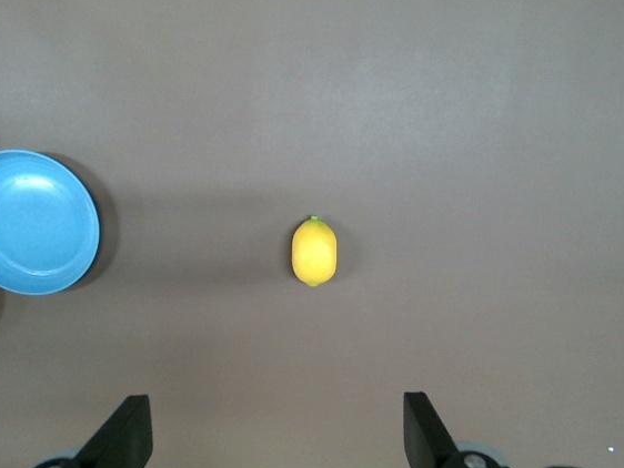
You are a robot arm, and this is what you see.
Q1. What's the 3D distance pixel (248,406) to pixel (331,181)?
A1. approx. 14.5 inches

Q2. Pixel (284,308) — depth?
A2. approx. 24.7 inches

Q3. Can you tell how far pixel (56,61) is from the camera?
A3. approx. 22.1 inches

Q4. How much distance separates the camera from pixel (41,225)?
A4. approx. 23.2 inches

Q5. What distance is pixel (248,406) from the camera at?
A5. approx. 25.9 inches

